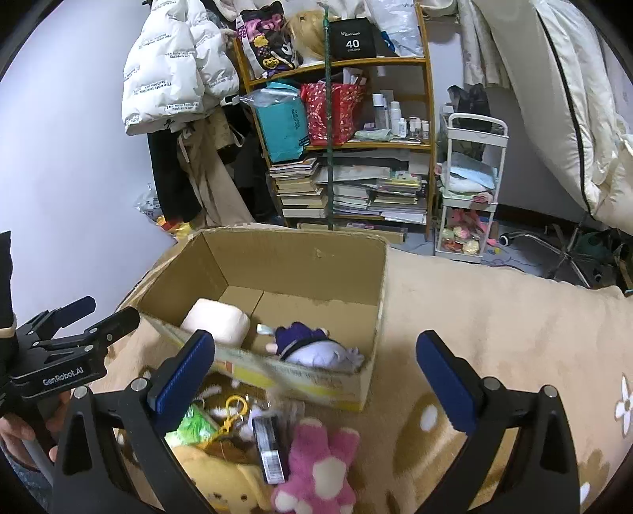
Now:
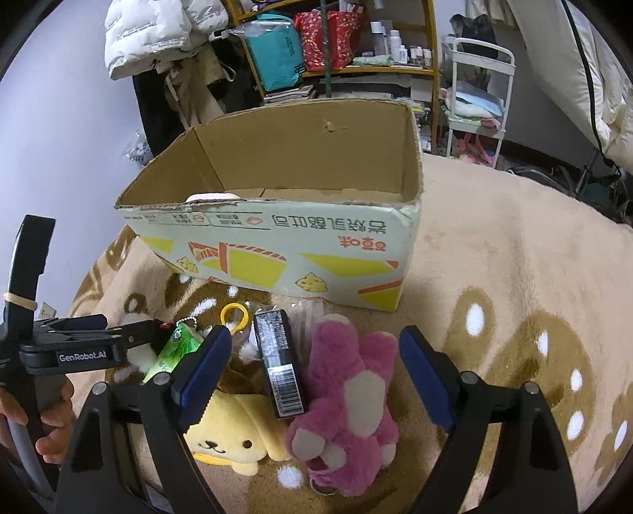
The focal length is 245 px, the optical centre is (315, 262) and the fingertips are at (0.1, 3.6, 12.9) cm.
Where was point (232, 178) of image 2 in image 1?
[236, 276]
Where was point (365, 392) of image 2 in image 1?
[329, 471]
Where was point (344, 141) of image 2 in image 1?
[331, 266]
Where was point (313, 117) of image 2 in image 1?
[306, 244]
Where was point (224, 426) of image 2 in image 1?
[227, 484]
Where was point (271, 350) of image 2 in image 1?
[264, 441]
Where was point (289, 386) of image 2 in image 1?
[275, 465]
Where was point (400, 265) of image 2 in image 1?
[356, 395]
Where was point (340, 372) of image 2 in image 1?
[311, 458]
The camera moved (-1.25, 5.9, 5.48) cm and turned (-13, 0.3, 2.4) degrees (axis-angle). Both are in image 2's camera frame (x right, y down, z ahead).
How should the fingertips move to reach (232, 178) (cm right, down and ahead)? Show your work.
In image 1: (236, 276)
Lens distortion: too large to triangulate
Estimated depth ≈ 29.3 cm
Right of the camera ≈ -10.9 cm
Down from the camera ≈ -11.0 cm
From the fingertips = (right, down, depth) - fingertips = (-10.9, -11.0, 29.3) - (0.1, 3.6, 12.9) = (-11.0, -14.6, 16.4) cm
Is that point where the fingertips would close? no
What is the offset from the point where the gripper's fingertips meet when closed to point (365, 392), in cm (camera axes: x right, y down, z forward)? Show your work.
In image 1: (329, 471)
Lens distortion: significant, but it mostly cancels in the depth
Without the rotation = (329, 471) rotated by (13, -0.3, -2.4) degrees = (332, 389)
Disparity in x = 332 - 365 = -33 px
Pixels from centre = 332 - 315 = 17 px
Depth = (focal length × move right - pixels from centre × move ahead) / disparity = (245 × (-1.25) - 17 × 5.48) / (-33) = (-306.25 - 93.16) / (-33) = -399.41 / (-33) = 12.1 cm
Right of the camera ≈ 2.8 cm
Down from the camera ≈ 7.3 cm
From the fingertips = (right, down, depth) - fingertips = (2.8, 7.3, 12.1) - (0.1, 3.6, 12.9) = (2.7, 3.7, -0.8) cm
Is that point where the fingertips would close? no
